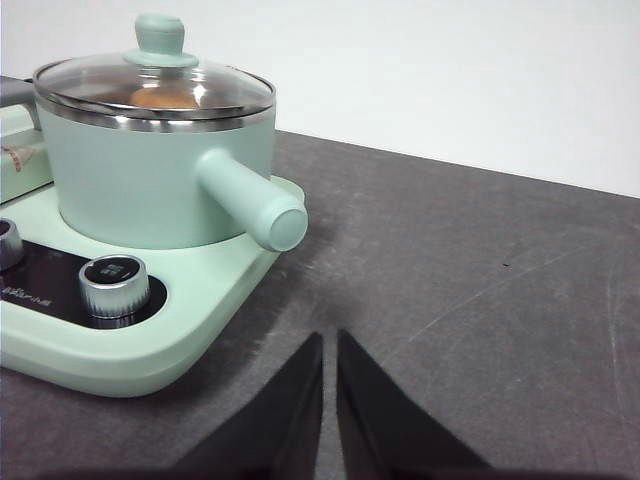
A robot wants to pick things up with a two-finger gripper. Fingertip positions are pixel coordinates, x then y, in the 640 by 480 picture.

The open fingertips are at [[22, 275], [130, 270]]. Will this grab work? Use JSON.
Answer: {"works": false, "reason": "finger_hits_object"}

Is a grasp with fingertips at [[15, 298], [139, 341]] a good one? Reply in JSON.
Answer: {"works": false, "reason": "slips"}

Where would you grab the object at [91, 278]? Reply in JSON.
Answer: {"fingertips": [[57, 301], [169, 285]]}

